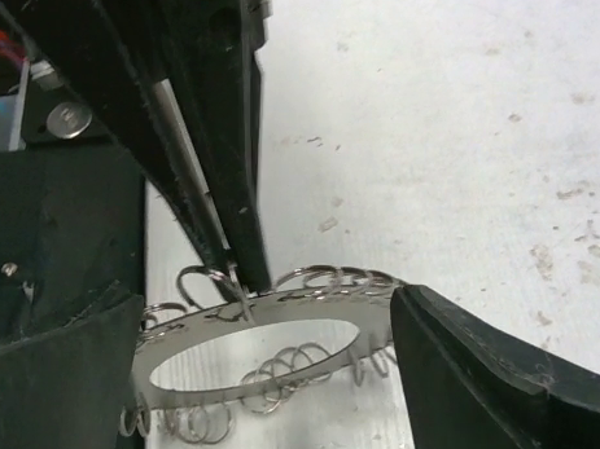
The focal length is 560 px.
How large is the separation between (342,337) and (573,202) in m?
0.16

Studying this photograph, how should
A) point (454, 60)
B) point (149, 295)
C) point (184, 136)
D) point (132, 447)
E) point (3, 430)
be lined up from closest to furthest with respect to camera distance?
point (3, 430)
point (184, 136)
point (132, 447)
point (149, 295)
point (454, 60)

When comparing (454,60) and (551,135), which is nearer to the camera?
(551,135)

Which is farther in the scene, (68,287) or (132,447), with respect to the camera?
(68,287)

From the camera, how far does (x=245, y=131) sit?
0.468 feet

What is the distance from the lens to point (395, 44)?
15.87 inches

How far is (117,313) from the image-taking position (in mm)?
131

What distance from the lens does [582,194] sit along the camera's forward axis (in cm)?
34.4

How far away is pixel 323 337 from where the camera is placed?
1.002ft

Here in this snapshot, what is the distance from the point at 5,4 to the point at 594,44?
0.40 m

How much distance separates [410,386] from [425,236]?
205mm

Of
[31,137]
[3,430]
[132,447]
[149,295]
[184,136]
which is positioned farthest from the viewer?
[31,137]

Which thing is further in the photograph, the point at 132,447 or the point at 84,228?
the point at 84,228

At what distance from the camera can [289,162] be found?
358 millimetres

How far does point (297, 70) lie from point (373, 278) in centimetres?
24.3

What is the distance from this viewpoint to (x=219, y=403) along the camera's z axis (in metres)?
0.29

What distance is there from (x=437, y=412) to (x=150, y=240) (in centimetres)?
25.1

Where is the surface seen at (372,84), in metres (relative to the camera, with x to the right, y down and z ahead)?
(0.049, -0.095, 0.386)

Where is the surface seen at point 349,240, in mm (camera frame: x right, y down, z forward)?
(28, 9, 332)

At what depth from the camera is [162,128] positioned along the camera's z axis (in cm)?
13.7

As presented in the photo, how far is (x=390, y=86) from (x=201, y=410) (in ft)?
0.79

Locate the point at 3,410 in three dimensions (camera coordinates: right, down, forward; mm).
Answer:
(-41, 26, 76)

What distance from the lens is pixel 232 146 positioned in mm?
142
